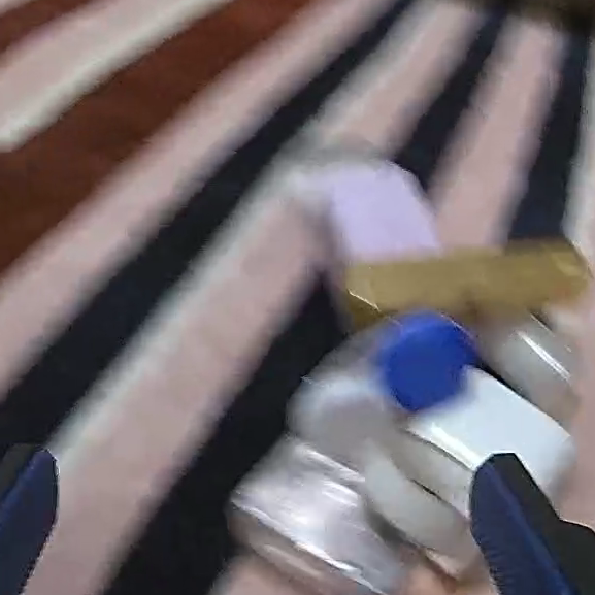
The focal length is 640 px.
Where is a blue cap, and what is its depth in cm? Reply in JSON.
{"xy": [421, 357], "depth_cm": 18.4}
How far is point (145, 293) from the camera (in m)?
0.245
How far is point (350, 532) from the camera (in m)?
0.160
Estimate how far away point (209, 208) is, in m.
0.276
